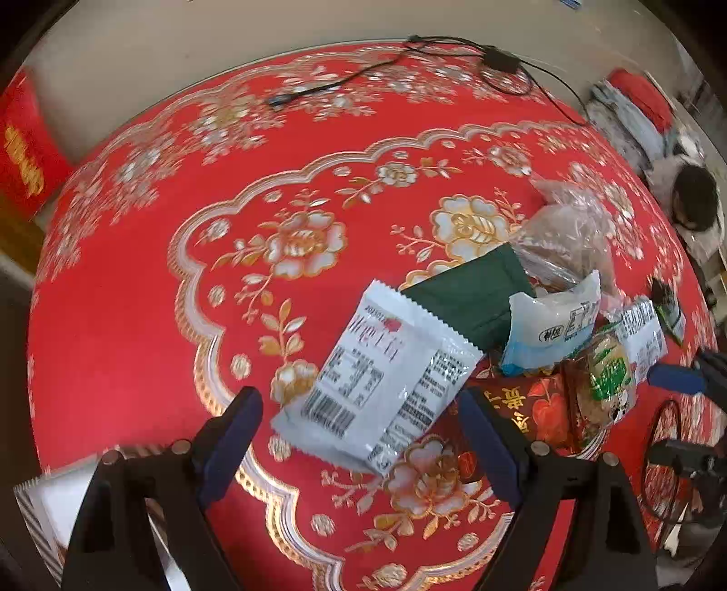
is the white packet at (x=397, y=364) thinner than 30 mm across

No.

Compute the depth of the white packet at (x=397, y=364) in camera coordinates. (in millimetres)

114

